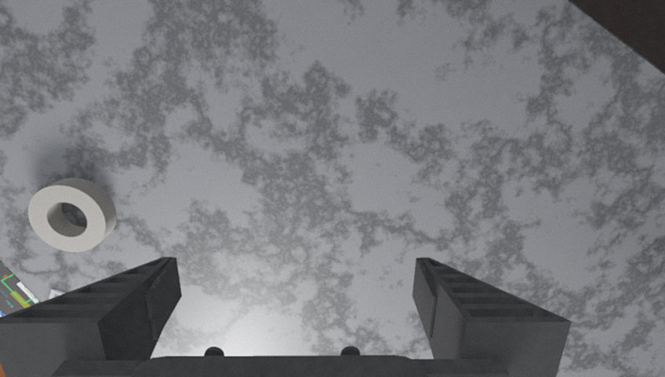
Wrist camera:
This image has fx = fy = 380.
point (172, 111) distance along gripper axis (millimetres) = 182
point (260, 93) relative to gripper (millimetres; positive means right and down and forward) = -40, -50, 183
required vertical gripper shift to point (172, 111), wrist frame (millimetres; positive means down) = -37
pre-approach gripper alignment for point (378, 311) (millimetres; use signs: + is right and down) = 64, 164
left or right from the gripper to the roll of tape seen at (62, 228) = left
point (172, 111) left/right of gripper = left
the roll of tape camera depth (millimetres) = 321
